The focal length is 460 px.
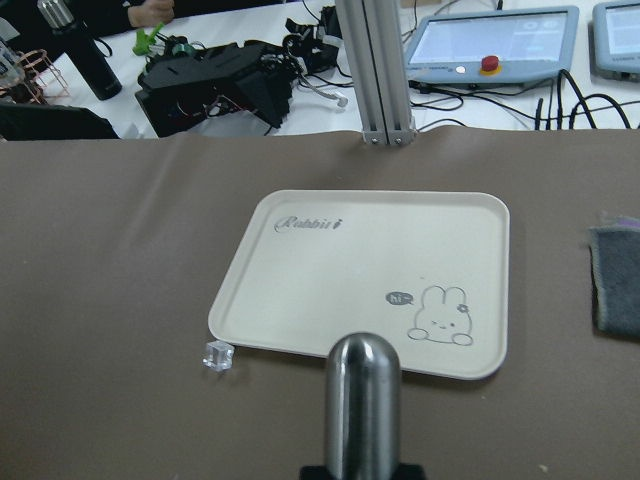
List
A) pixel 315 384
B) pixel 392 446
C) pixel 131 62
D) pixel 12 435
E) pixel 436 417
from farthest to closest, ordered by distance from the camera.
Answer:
pixel 131 62 → pixel 12 435 → pixel 315 384 → pixel 436 417 → pixel 392 446

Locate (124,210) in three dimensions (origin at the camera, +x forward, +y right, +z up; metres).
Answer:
(0.697, -0.296, 0.042)

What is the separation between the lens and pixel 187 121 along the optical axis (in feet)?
3.227

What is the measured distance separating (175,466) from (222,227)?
296 mm

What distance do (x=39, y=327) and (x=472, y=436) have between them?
526 millimetres

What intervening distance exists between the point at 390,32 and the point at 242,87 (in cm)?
38.9

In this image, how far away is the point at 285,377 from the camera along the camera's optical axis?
0.457 meters

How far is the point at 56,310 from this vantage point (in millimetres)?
597

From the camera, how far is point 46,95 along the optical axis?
1285 millimetres

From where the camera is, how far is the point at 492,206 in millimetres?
522

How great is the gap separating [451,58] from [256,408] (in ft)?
2.407

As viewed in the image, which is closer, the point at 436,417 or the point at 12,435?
the point at 436,417

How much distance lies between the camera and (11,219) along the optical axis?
75.8cm

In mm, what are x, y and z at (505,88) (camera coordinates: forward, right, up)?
(818, 326, 266)

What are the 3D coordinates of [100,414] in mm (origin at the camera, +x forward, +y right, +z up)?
(482, -230, -184)

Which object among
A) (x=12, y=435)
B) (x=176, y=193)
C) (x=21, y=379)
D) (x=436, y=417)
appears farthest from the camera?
(x=176, y=193)

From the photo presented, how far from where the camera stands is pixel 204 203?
660 millimetres

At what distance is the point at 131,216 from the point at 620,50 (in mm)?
834

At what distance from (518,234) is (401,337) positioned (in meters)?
0.173

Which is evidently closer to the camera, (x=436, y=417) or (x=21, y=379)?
(x=436, y=417)

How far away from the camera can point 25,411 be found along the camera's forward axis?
507 millimetres

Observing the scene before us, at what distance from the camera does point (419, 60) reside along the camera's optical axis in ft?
2.951

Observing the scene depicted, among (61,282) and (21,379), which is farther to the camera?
(61,282)
